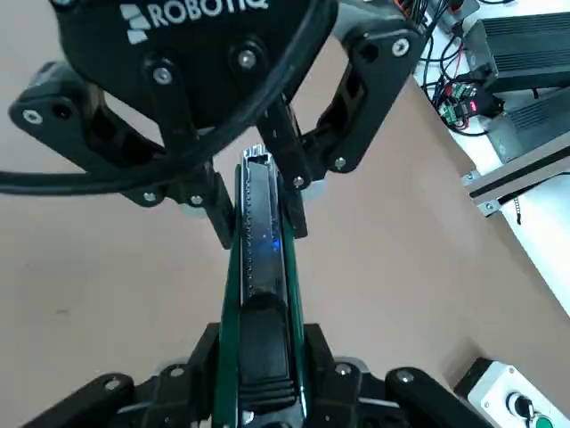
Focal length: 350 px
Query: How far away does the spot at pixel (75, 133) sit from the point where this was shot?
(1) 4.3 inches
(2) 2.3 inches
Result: (1) 4.3 inches
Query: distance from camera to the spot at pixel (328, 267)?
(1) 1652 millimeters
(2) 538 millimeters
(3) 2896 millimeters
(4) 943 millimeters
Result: (2) 538 millimeters
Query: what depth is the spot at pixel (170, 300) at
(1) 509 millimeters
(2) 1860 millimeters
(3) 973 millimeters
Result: (1) 509 millimeters
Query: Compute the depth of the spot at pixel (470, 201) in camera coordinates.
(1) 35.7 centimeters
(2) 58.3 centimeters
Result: (2) 58.3 centimeters
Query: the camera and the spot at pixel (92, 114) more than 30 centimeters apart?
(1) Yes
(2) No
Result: (2) No
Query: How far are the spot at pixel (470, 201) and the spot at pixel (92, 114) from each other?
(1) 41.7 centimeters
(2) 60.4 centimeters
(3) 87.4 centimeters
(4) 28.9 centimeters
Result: (2) 60.4 centimeters
